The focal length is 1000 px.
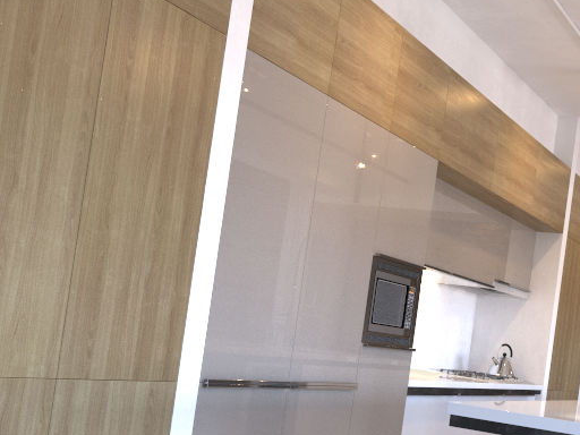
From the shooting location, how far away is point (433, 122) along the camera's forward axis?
500 cm

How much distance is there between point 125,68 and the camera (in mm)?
3024

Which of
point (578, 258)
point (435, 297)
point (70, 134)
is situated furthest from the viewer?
point (578, 258)

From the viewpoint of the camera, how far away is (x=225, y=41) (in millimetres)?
3447

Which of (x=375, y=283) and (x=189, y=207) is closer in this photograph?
(x=189, y=207)

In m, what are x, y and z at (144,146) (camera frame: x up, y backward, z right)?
(0.21, -3.12, -0.43)

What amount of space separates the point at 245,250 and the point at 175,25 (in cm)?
84

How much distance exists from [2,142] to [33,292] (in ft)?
1.34

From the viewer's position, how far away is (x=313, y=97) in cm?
396

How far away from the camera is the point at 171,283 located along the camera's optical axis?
3.27 metres

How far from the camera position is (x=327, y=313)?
13.7 ft

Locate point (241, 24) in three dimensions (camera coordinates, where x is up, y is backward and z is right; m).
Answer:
(0.65, -3.52, -0.16)

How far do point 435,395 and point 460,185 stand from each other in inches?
48.2

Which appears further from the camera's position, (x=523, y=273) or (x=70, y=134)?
(x=523, y=273)

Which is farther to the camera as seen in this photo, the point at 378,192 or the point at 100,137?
the point at 378,192

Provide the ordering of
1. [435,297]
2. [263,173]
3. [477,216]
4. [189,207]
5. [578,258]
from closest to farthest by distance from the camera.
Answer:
[189,207] < [263,173] < [477,216] < [435,297] < [578,258]

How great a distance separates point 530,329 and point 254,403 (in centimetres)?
398

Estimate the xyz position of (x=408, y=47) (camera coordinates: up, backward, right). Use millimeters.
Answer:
(784, -4680, 549)

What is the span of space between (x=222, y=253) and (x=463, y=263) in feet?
9.44

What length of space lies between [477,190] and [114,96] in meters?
3.29

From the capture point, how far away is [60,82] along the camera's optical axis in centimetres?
281

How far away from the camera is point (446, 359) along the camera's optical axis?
7040 millimetres

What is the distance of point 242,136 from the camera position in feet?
11.7
